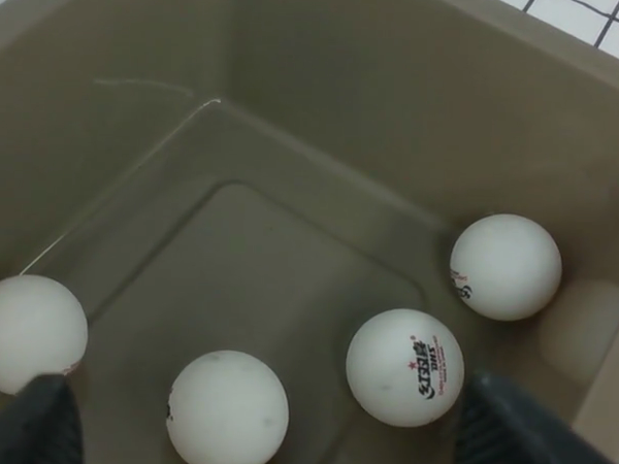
**Question:** How far does the camera sit from the surface at column 265, row 165? [cm] Reply in plain English.
**Answer:** The surface at column 265, row 165 sits about 40.0 centimeters away.

**Question:** How far does the camera sit from the surface at column 185, row 263? [cm] Reply in plain English.
**Answer:** The surface at column 185, row 263 sits about 36.3 centimeters away.

**Question:** How far does the camera sit from the surface at column 425, row 297? [cm] Reply in plain English.
**Answer:** The surface at column 425, row 297 sits about 37.3 centimeters away.

**Question:** How far does the camera sit from the surface at column 453, row 382? [cm] Reply in plain English.
**Answer:** The surface at column 453, row 382 sits about 32.1 centimeters away.

**Question:** How far does the camera sit from the surface at column 390, row 214? [cm] Reply in plain English.
**Answer:** The surface at column 390, row 214 sits about 39.5 centimeters away.

**Question:** How far does the camera sit from the surface at column 497, row 243? [cm] Reply in plain English.
**Answer:** The surface at column 497, row 243 sits about 35.7 centimeters away.

**Question:** Find out if the surface at column 69, row 204 is farther than 16 centimeters from the camera
**Answer:** Yes

